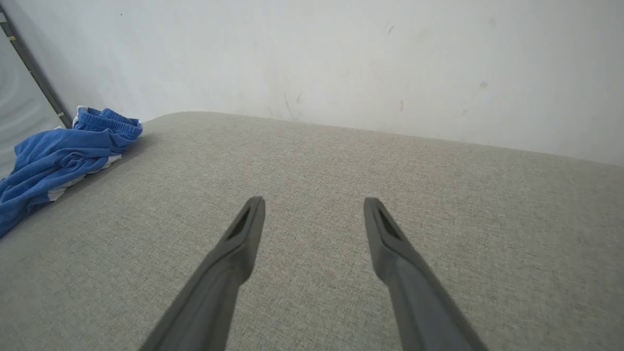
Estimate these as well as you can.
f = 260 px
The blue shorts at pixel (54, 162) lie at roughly 0.314 m from the camera.
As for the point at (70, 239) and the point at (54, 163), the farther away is the point at (54, 163).
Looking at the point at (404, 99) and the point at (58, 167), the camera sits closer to the point at (58, 167).
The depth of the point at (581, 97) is 0.338 m.
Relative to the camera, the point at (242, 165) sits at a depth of 0.317 m.
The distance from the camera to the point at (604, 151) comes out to 0.357 m.
